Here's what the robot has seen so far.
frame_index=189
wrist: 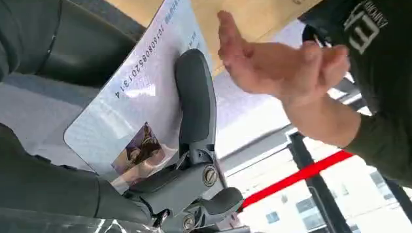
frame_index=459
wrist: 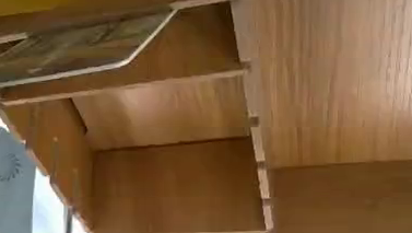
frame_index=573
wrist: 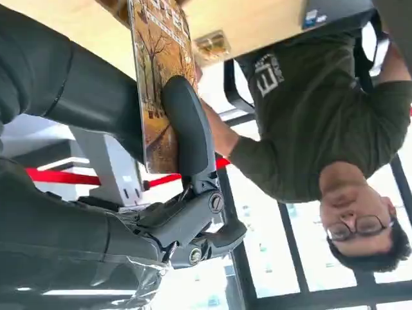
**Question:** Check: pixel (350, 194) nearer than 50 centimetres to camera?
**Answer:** no

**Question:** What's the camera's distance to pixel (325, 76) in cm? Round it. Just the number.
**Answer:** 90

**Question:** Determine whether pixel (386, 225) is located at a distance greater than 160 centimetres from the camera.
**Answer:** no

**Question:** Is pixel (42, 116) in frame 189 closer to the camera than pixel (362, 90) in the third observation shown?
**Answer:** no

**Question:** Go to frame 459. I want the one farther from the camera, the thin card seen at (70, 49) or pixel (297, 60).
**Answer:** pixel (297, 60)

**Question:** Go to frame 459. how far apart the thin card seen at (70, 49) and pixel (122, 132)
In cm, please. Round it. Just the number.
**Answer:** 13

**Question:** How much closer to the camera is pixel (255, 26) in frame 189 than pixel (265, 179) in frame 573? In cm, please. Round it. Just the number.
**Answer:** 39

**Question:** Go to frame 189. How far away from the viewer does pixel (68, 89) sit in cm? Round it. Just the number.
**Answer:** 159

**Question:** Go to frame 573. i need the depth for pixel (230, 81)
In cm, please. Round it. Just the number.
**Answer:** 109

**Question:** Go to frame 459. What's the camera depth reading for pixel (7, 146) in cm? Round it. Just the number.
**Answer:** 140

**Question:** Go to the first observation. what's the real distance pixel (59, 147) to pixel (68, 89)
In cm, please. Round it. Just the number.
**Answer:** 69

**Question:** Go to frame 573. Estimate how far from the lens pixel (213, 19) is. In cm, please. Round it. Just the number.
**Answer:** 47

